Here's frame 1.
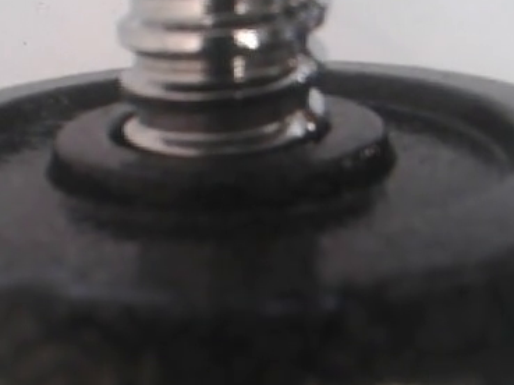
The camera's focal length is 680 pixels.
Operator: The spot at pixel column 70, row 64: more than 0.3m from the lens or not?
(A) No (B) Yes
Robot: (A) No
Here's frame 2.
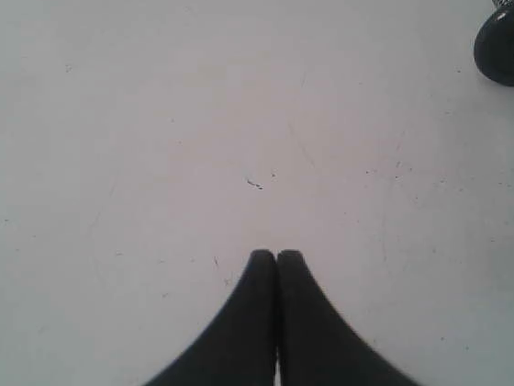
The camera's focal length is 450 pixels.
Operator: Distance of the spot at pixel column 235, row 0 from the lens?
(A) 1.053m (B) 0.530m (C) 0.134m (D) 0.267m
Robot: (B) 0.530m
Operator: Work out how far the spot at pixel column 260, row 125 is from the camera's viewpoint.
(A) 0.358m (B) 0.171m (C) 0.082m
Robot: (A) 0.358m
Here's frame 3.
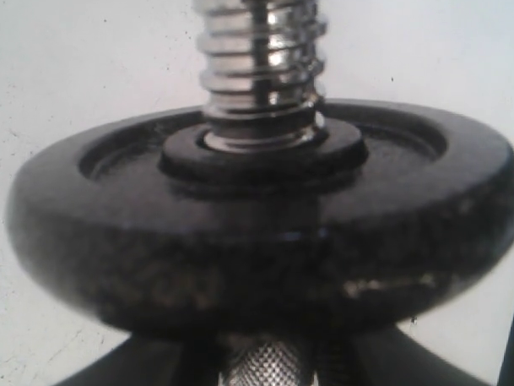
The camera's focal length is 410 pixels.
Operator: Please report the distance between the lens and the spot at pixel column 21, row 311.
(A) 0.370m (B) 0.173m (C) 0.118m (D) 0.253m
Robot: (B) 0.173m
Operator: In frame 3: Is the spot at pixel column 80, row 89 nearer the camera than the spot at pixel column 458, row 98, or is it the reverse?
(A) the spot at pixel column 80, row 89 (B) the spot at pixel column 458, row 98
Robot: (A) the spot at pixel column 80, row 89
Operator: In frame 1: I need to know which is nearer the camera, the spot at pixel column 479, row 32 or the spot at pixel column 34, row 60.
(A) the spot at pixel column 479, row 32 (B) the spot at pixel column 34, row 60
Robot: (B) the spot at pixel column 34, row 60
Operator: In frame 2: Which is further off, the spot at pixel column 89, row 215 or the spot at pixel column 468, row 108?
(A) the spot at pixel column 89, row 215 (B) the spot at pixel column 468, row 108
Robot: (B) the spot at pixel column 468, row 108
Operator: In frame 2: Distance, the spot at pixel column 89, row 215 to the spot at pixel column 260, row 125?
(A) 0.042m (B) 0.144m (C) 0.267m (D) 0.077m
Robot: (B) 0.144m
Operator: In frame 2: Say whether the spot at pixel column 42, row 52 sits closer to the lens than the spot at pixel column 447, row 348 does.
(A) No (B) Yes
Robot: (A) No
